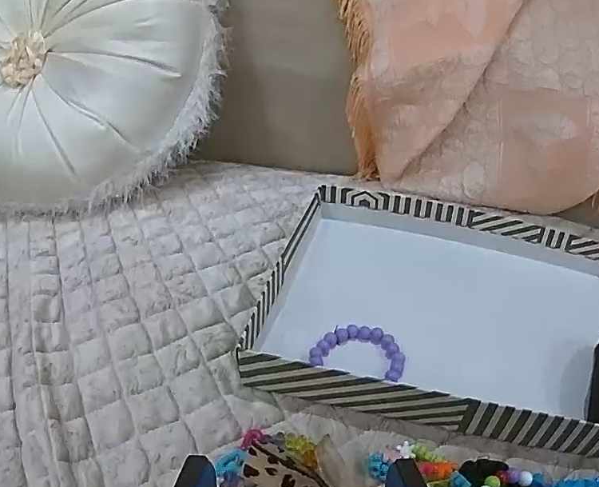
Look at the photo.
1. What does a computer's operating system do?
An operating system manages a computer's hardware and lets other programs run on it.
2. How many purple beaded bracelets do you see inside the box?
There is one purple beaded bracelet inside the box.
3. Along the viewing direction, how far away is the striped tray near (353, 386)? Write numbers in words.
twenty-nine centimetres
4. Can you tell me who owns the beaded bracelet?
I can't tell who owns the bracelet from what I see.
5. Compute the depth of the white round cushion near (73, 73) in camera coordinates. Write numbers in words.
forty-eight centimetres
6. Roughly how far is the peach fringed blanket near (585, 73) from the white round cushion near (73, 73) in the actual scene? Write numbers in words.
fifty-four centimetres
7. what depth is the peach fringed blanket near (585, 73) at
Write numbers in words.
forty-five centimetres
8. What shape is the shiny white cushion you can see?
The shiny white cushion is round.
